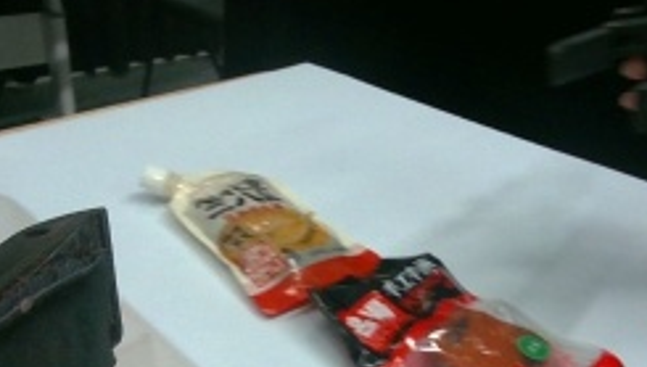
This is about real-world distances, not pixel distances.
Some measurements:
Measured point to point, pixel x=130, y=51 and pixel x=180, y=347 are 244.2 cm apart.
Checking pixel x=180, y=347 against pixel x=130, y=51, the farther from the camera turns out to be pixel x=130, y=51.
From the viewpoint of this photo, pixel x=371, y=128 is 60.3 cm away.
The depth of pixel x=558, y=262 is 41.1 cm.
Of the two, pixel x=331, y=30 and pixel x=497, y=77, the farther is pixel x=331, y=30.
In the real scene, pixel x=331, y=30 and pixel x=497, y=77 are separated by 50.2 cm, point to point.
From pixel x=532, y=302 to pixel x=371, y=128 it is 28.7 cm.
